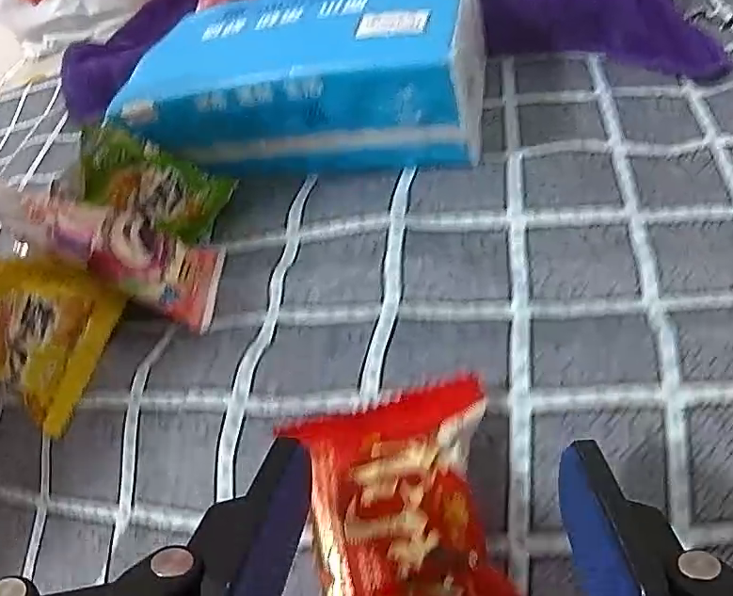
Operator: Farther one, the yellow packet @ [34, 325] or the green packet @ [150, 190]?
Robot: The green packet
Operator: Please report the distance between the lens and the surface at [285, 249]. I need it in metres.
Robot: 0.221m
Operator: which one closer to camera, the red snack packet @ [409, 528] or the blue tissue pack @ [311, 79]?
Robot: The red snack packet
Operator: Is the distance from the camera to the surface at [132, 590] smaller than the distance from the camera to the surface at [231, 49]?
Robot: Yes
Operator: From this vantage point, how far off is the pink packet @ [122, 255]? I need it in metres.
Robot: 0.201m
